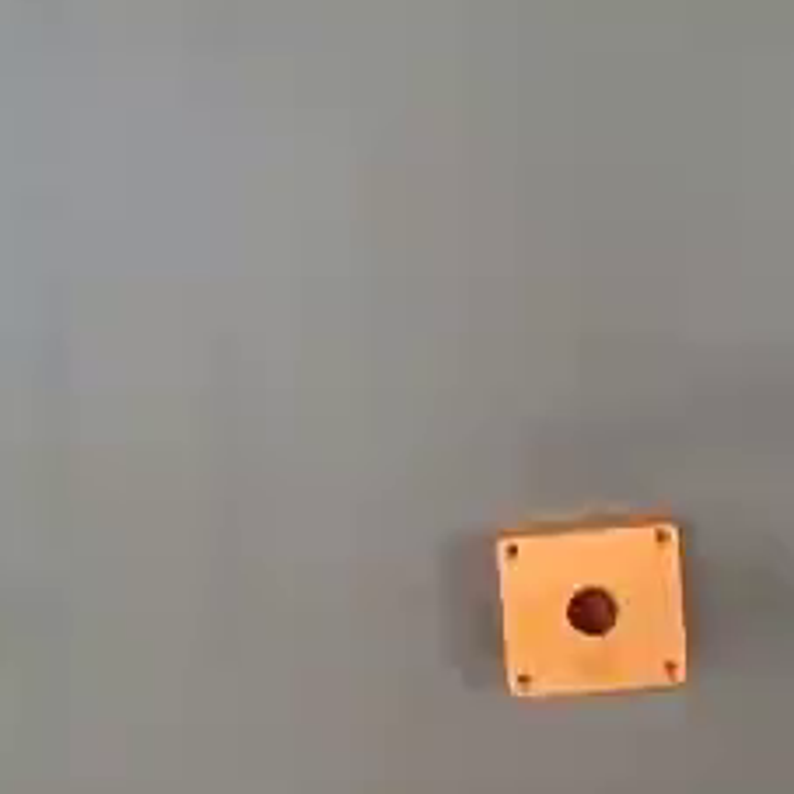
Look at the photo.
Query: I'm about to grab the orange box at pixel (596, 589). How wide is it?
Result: Probably around 7.8 centimetres.
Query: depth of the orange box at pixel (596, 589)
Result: Its depth is about 58.8 centimetres.
